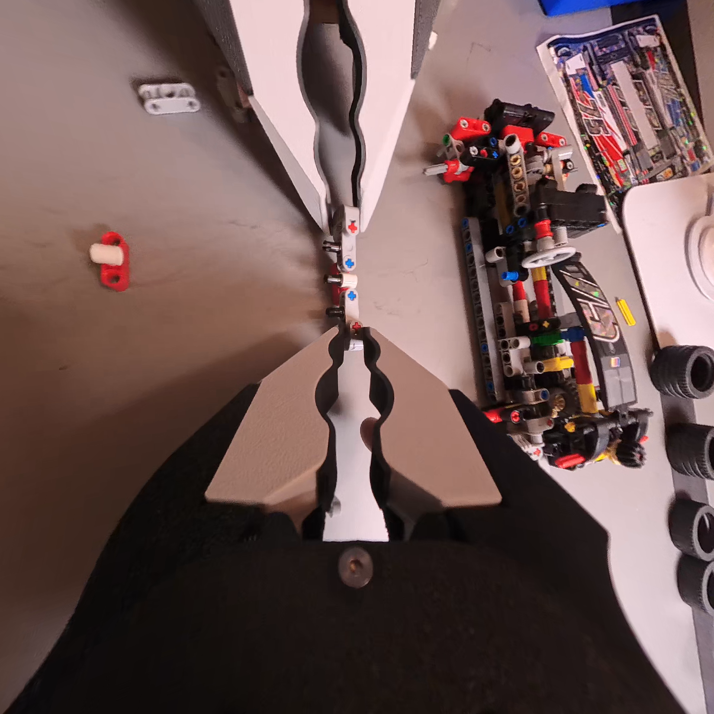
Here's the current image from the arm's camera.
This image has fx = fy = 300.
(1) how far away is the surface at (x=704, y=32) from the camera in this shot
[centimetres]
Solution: 33.3
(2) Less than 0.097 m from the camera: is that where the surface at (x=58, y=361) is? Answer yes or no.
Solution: No.
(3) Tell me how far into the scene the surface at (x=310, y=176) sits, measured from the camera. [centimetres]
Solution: 13.5
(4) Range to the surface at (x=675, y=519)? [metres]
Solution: 0.242
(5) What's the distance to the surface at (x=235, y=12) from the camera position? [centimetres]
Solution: 10.1
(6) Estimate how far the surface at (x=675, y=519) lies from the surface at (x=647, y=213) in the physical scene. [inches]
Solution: 10.1
